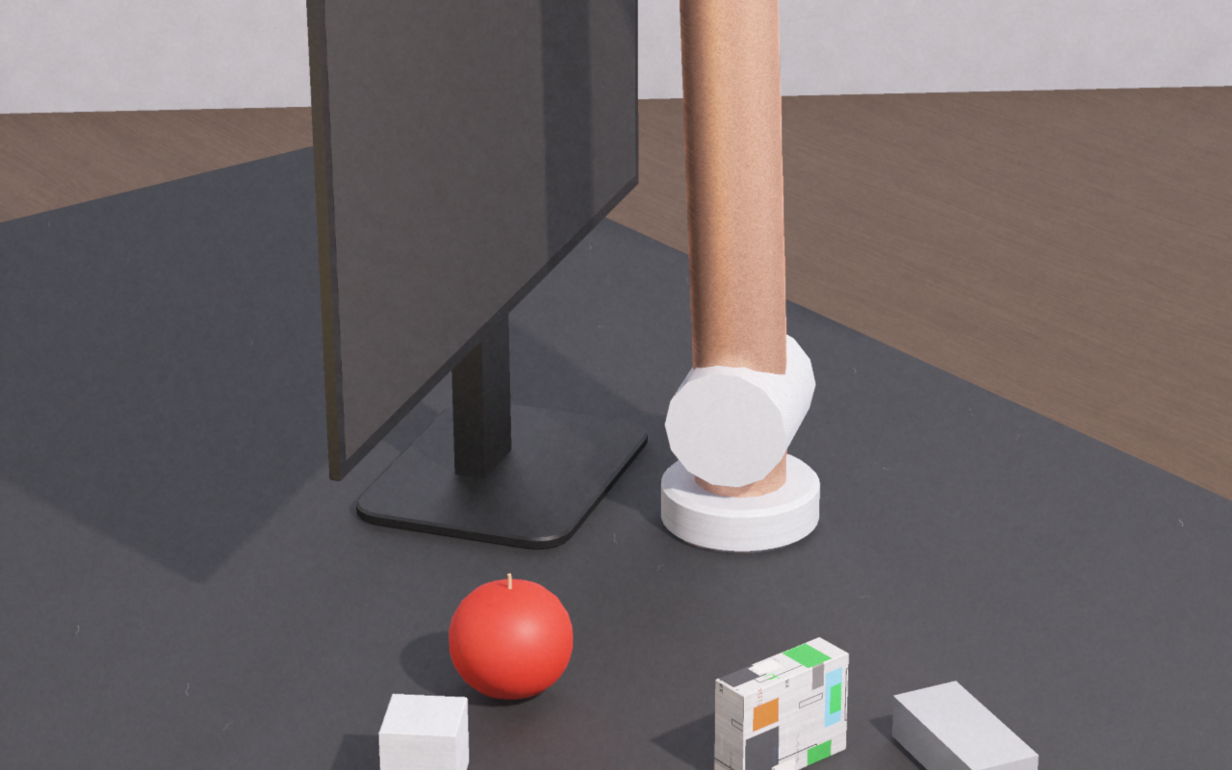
| distance between the monitor located at [457, 238] and the box located at [782, 709] (m) | 0.45 |
| distance between the spot at [1079, 165] and the cube located at [424, 733] (m) | 3.10 |
| point-to-point distance the spot at [467, 381]–the spot at [495, 310] (m) | 0.06 |
| the spot at [467, 381] observed depth (m) | 2.25 |
| estimated 3D distance, the spot at [786, 715] to the spot at [947, 405] (m) | 0.59 |
| depth of the cube located at [424, 733] (m) | 1.86 |
